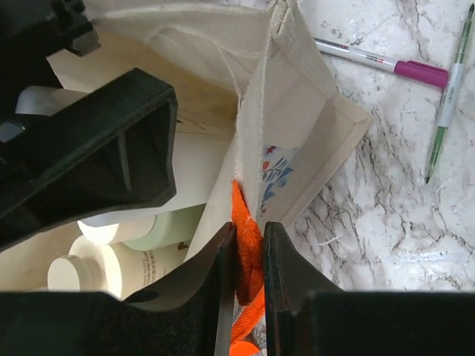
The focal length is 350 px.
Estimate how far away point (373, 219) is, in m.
0.309
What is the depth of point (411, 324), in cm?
3.2
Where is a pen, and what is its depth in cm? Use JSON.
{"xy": [451, 93], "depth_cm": 26.9}
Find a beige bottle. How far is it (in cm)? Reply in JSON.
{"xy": [117, 270], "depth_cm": 27.3}
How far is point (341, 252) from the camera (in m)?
0.323
